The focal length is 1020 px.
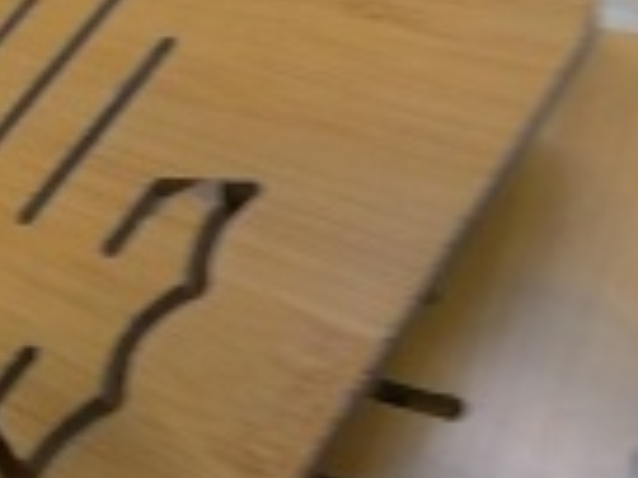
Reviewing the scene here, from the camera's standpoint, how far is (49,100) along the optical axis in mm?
152

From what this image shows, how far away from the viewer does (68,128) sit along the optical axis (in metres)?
0.15

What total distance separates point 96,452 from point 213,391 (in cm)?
1.6

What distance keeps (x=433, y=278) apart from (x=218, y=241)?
28 millimetres

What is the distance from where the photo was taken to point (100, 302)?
0.424 feet

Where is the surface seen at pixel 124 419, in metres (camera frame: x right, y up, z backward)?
(-0.023, -0.022, -0.119)

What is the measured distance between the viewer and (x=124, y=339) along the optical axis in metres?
0.13

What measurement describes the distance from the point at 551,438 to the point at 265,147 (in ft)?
0.17

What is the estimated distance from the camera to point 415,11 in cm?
14.7

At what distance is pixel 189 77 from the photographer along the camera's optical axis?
148mm

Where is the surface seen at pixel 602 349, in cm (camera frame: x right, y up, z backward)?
(3.6, -1.4, -13.6)

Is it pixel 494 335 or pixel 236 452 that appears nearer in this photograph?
pixel 236 452

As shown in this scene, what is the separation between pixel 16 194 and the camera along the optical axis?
0.14 metres

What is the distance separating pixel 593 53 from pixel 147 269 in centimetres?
7.8

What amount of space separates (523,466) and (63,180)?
0.07 metres

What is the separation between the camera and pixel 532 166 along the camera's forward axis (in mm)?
151

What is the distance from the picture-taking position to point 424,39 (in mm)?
143

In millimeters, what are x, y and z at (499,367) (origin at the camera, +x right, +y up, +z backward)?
(23, -17, -134)

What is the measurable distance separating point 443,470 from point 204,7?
0.08 m
